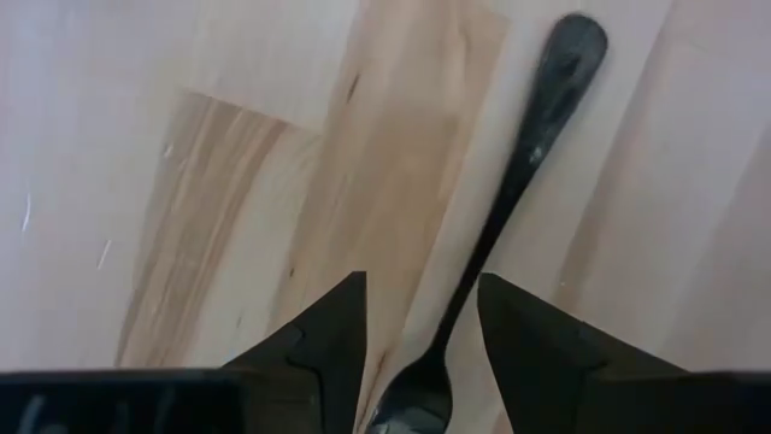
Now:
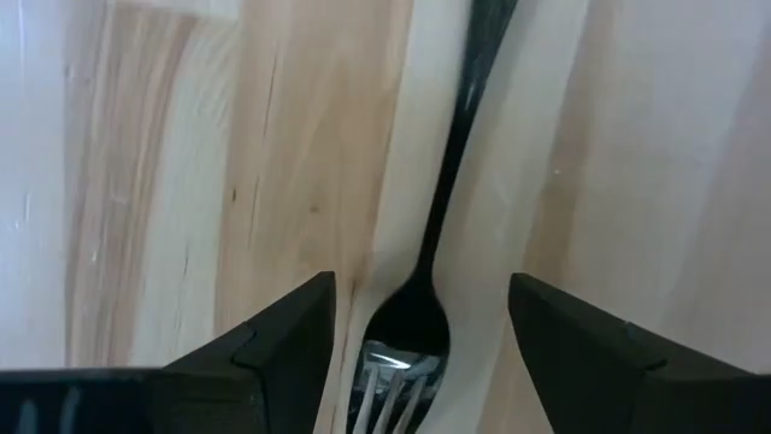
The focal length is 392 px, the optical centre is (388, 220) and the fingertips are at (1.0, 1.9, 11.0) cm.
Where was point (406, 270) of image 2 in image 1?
[424, 347]
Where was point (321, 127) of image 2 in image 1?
[378, 224]
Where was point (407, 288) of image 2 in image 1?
[423, 362]
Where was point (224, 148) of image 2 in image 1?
[291, 233]
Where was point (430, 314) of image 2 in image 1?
[439, 383]
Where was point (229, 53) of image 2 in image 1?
[310, 157]
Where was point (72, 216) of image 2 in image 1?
[142, 271]
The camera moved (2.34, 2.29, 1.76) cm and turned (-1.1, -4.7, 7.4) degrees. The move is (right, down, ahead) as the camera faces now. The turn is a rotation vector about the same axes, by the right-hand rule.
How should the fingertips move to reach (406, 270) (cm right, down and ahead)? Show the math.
In image 1: (424, 347)
Lens distortion: small
Corrected for the turn = (424, 347) rotated by (1.1, 4.7, -7.4) degrees = (472, 332)
Parallax in x = 472 - 406 = 66 px
Pixels from centre = 472 - 388 = 84 px
Depth = (focal length × move right - pixels from centre × move ahead) / parallax = (392 × 2.34 - 84 × 1.76) / 66 = (917.28 - 147.84) / 66 = 769.44 / 66 = 11.7 cm
Right of the camera = (x - centre x) × depth / focal length = (406 - 388) × 11.7 / 392 = 0.5 cm
Down from the camera = (y - centre y) × depth / focal length = (270 - 220) × 11.7 / 392 = 1.5 cm
From the fingertips = (right, down, depth) - fingertips = (0.5, 1.5, 11.7) - (1.0, 1.9, 11.0) = (-0.5, -0.4, 0.7) cm
If I closed now, would that point be between the fingertips? maybe
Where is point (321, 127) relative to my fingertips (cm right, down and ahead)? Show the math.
In image 1: (378, 224)
Lens distortion: small
Corrected for the turn = (378, 224) rotated by (1.1, 4.7, -7.4) degrees = (410, 216)
Parallax in x = 410 - 321 = 89 px
Pixels from centre = 410 - 388 = 22 px
Depth = (focal length × move right - pixels from centre × move ahead) / parallax = (392 × 2.34 - 22 × 1.76) / 89 = (917.28 - 38.72) / 89 = 878.56 / 89 = 9.9 cm
Right of the camera = (x - centre x) × depth / focal length = (321 - 388) × 9.9 / 392 = -1.7 cm
Down from the camera = (y - centre y) × depth / focal length = (127 - 220) × 9.9 / 392 = -2.3 cm
From the fingertips = (right, down, depth) - fingertips = (-1.7, -2.3, 9.9) - (1.0, 1.9, 11.0) = (-2.7, -4.2, -1.1) cm
If I closed now, would that point be between the fingertips? no
